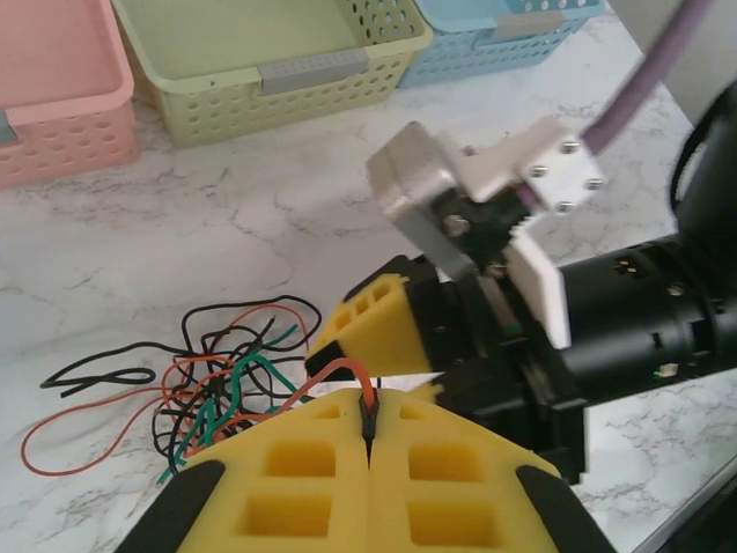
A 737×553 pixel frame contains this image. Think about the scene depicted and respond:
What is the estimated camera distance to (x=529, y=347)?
0.486 feet

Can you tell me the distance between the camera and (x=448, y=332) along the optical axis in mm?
203

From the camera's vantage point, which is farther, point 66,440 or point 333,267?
point 333,267

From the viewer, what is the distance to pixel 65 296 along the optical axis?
286 mm

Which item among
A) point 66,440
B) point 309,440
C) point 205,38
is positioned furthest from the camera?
point 205,38

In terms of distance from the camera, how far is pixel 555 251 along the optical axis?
41.5cm

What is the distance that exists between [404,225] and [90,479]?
0.255 meters

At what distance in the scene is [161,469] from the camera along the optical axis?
0.272 metres

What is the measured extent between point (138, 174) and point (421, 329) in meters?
0.248

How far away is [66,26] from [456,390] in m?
0.397

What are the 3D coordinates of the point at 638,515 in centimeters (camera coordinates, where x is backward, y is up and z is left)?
(-35.3, -18.8, -21.2)

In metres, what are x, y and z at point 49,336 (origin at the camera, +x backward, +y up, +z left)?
(-0.277, -0.037, 0.199)

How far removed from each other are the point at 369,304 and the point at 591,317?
3.61 inches

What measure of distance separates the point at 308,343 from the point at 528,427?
0.205 m

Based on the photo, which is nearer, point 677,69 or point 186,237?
point 186,237

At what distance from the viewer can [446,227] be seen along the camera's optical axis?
0.125 meters

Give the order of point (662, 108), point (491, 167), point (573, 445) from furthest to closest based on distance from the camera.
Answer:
point (662, 108) → point (573, 445) → point (491, 167)

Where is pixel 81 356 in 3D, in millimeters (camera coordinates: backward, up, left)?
(-278, -50, 179)

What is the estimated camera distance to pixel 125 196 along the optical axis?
1.043ft

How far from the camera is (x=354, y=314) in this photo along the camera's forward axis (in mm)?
209

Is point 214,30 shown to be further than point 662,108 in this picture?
No

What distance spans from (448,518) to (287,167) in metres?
0.334

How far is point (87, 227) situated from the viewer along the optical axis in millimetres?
304
